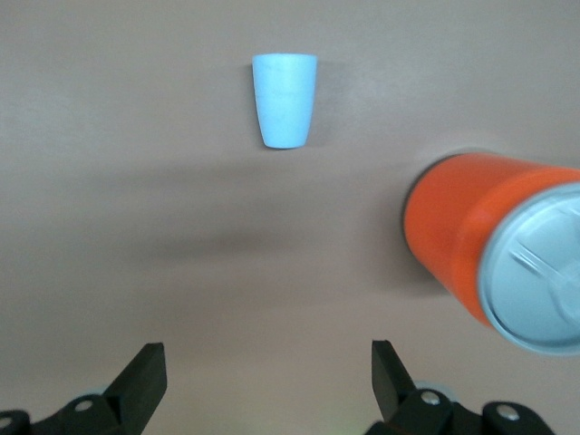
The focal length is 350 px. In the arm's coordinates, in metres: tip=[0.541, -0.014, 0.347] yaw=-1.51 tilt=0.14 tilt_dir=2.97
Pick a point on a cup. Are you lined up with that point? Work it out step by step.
Cup: pixel (285, 76)
Going straight down, the gripper lands at: (290, 199)
Offset right in the picture: about -0.002 m
Offset up in the picture: about 0.154 m
Picture right, in the arm's axes = (cos(yaw), sin(yaw)) = (cos(-1.51), sin(-1.51)) = (0.061, -0.998)
Picture up, in the arm's axes = (-sin(yaw), cos(yaw)) = (0.998, 0.061)
Move = offset right * picture right + offset up * picture up = -0.002 * (0.061, -0.998) + 0.154 * (0.998, 0.061) = (0.154, 0.011) m
Target = tip + move = (0.541, -0.014) + (0.154, 0.011) = (0.695, -0.003) m
Distance to move = sqrt(0.154^2 + 0.011^2) = 0.154 m
Lined up (within 0.02 m)? 0.154 >= 0.02, so no
